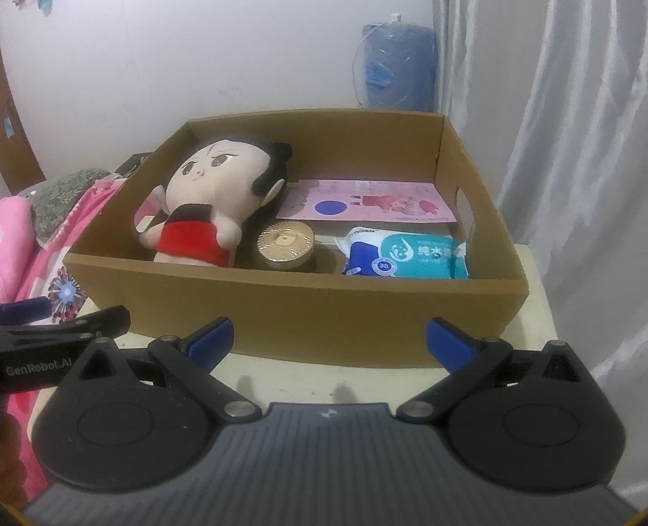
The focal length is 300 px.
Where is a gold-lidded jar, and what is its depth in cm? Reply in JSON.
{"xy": [286, 243], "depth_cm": 28.3}
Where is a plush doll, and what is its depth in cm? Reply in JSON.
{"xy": [228, 181], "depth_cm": 27.4}
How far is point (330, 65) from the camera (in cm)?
104.2
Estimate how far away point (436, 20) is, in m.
0.79
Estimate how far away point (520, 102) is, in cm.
40.4
